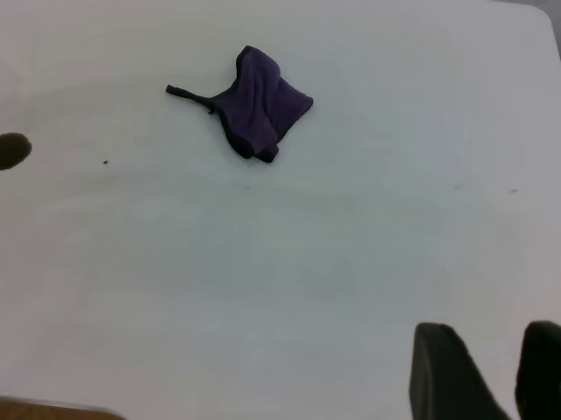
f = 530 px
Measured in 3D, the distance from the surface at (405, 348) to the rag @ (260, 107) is 0.29 m.
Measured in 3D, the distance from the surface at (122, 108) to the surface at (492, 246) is 0.42 m.
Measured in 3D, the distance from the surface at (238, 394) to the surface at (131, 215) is 0.20 m.
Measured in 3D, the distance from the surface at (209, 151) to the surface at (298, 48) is 0.19 m.
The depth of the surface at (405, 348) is 0.47 m.
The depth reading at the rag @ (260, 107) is 0.59 m.
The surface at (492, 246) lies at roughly 0.52 m from the camera.
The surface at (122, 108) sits 0.60 m from the camera.
